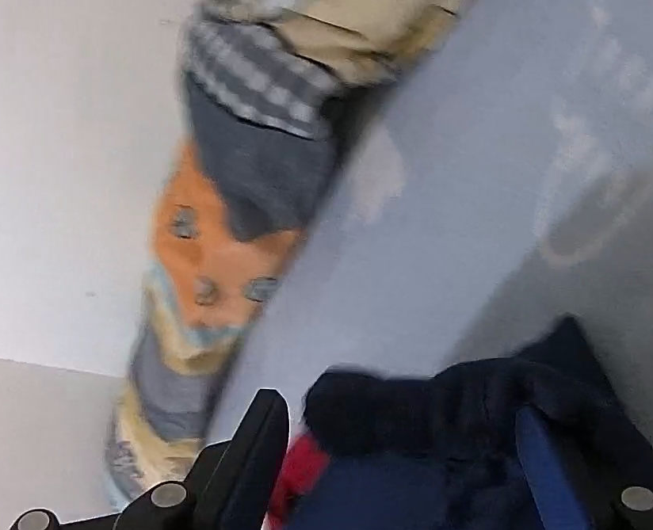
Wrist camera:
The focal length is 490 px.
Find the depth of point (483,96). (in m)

0.240 m

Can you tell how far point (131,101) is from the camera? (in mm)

886 mm

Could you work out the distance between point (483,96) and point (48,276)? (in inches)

48.2 in

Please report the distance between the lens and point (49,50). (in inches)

30.3 in

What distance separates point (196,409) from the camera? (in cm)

67.1 cm

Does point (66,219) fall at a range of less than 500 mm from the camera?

no

